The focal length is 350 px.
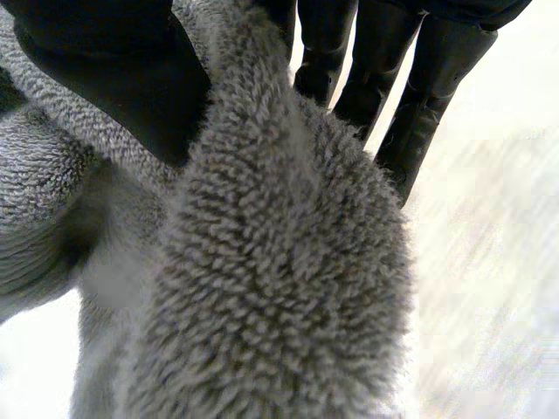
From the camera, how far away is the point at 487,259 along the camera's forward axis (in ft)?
1.680

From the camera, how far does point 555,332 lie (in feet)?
1.557

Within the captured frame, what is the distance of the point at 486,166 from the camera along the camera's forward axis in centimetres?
52.5

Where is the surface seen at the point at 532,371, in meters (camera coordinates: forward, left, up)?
(0.478, -0.358, -0.231)

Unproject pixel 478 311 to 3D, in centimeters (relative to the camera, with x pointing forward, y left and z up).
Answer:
(50.8, -30.0, -15.6)

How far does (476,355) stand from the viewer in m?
0.501

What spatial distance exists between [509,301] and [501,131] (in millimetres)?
256

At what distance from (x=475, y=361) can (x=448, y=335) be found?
0.160 ft

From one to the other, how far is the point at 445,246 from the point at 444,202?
68 millimetres

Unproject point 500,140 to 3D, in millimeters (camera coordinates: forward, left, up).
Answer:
(523, -344, 101)

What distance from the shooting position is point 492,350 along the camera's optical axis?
49.6cm

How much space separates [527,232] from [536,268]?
0.171ft

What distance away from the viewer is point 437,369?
0.516 m

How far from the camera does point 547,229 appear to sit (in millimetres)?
492

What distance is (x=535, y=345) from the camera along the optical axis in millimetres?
480

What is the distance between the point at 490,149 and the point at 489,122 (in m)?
0.043

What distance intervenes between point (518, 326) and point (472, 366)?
3.42 inches

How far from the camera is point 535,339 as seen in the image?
48.1cm
